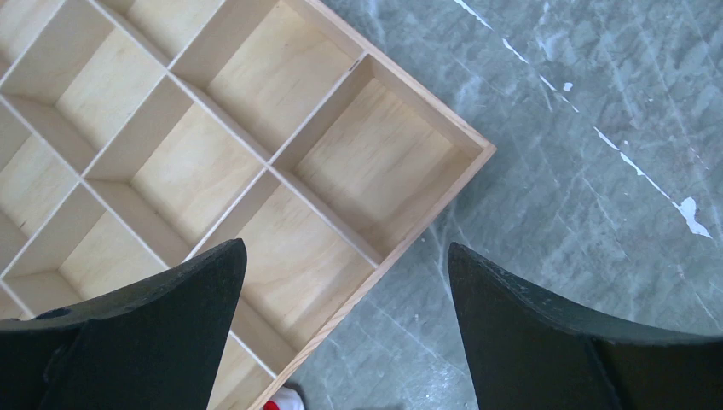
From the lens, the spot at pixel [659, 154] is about 27.5 cm away.
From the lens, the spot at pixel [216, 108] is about 30.3 cm away.
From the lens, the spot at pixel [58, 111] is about 34.1 cm away.
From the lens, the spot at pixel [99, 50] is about 33.5 cm away.
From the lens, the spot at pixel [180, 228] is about 32.4 cm away.
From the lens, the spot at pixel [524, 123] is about 28.9 cm away.
